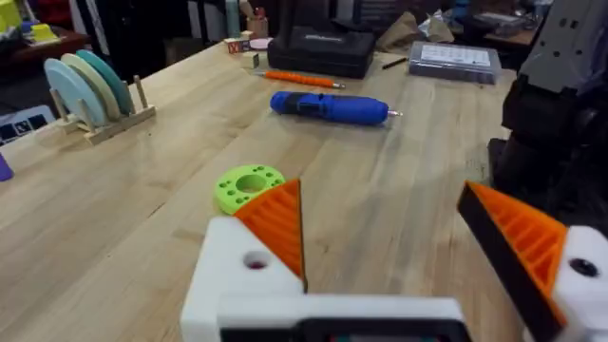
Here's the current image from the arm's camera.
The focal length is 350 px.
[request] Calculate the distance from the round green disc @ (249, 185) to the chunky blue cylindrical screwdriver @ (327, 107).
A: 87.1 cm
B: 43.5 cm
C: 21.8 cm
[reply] C
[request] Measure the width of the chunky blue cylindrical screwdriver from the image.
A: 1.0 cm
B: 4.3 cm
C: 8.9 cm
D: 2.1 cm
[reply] B
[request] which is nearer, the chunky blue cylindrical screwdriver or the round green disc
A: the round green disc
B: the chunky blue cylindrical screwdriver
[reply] A
